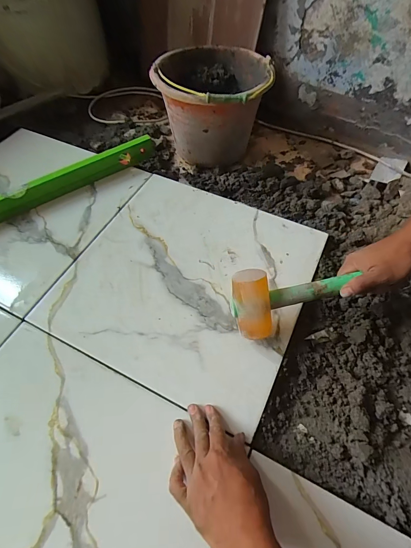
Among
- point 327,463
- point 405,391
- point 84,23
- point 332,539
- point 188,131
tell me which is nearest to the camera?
point 332,539

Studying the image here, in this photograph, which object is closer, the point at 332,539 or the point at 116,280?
the point at 332,539

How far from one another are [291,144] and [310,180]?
172mm

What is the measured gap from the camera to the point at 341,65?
698 millimetres

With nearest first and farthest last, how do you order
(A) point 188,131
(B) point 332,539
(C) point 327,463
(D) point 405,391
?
(B) point 332,539 < (C) point 327,463 < (D) point 405,391 < (A) point 188,131

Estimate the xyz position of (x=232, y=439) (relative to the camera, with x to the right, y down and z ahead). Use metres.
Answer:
(0.035, 0.216, 0.397)

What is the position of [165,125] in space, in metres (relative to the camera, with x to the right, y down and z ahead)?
(-0.117, -0.430, 0.879)

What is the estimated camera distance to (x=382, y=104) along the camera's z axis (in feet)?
2.31

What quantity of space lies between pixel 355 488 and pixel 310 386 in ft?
0.43

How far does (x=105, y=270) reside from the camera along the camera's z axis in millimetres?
543

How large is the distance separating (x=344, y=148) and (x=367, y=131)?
6.4 cm

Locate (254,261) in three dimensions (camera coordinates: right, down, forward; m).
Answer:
(0.089, -0.023, 0.549)

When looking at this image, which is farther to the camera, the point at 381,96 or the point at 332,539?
the point at 381,96

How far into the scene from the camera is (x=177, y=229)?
1.949ft

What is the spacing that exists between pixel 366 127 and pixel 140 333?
0.74 m

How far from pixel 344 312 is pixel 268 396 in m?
0.21

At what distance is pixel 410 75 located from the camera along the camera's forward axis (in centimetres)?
64.0

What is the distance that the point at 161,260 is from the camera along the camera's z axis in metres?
0.56

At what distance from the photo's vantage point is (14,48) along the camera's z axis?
33.35 inches

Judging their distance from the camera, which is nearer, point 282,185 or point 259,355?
point 259,355

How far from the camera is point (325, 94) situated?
2.505 feet

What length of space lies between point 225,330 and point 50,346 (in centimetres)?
27.5

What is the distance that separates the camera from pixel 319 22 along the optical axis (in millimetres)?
666
